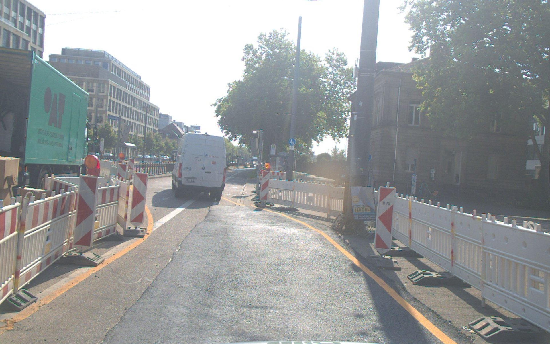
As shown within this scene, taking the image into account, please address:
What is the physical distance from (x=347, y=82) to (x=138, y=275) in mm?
53758

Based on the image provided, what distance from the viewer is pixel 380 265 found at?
767 cm

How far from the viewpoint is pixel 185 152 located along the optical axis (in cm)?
1834

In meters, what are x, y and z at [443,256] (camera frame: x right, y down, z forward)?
(2.66, 1.35, 7.50)

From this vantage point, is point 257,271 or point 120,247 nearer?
point 257,271

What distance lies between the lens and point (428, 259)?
337 inches

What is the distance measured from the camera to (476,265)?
6.34 m

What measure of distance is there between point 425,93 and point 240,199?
20589 mm

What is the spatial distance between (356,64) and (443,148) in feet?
101

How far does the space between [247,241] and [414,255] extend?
10.8ft

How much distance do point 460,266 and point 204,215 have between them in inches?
361

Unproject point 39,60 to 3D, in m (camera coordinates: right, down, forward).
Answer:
(-5.78, -2.50, 11.14)

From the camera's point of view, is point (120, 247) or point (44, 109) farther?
point (44, 109)

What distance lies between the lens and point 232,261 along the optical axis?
762cm

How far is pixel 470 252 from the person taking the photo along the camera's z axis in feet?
21.4

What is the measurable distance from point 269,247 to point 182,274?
2311mm

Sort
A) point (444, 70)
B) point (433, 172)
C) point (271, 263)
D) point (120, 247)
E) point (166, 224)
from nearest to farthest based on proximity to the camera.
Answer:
point (271, 263) → point (120, 247) → point (166, 224) → point (444, 70) → point (433, 172)

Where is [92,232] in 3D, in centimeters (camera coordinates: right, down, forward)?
(-287, 92, 710)

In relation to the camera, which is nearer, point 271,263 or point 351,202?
point 271,263

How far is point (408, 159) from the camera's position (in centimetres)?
4048

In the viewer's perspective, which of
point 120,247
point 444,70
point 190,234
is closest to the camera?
point 120,247

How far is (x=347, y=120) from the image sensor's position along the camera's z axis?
62.5 m

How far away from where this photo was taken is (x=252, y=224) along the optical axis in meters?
12.1
